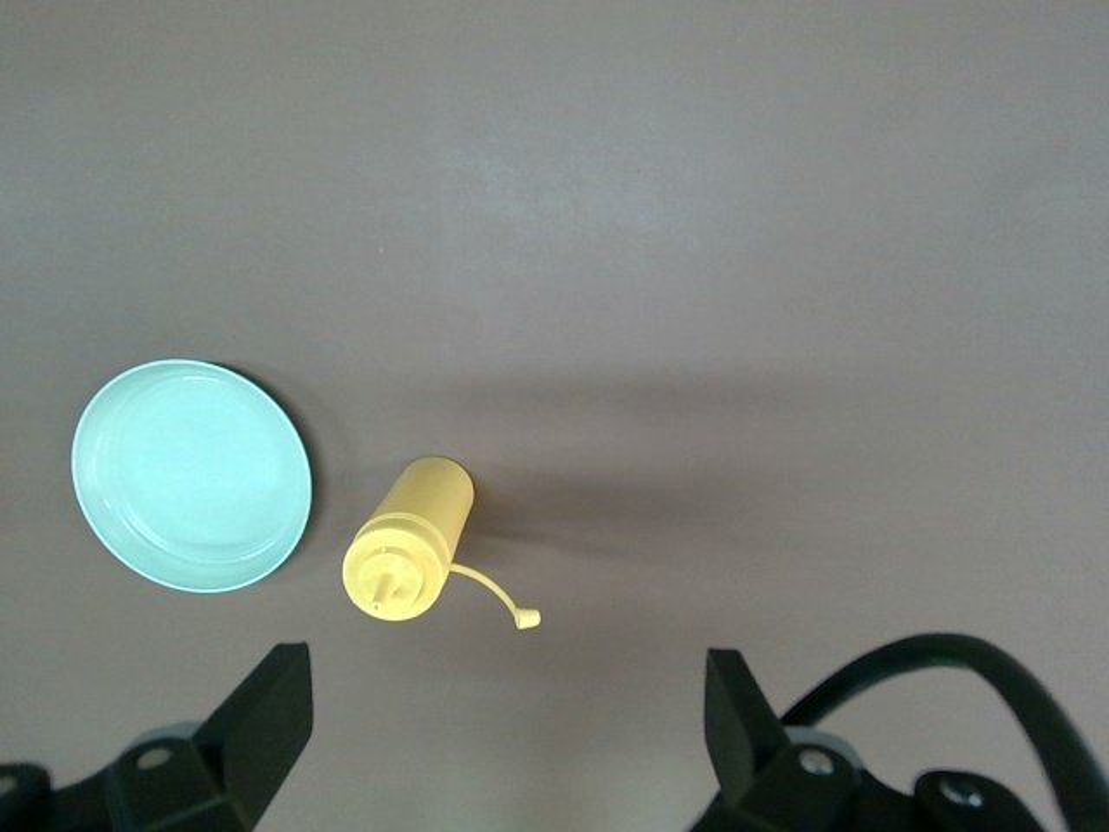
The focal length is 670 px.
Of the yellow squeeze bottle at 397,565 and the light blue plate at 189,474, the light blue plate is less tall.
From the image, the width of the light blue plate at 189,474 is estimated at 19.8 cm.
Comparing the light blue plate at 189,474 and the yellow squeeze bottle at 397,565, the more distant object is the light blue plate.
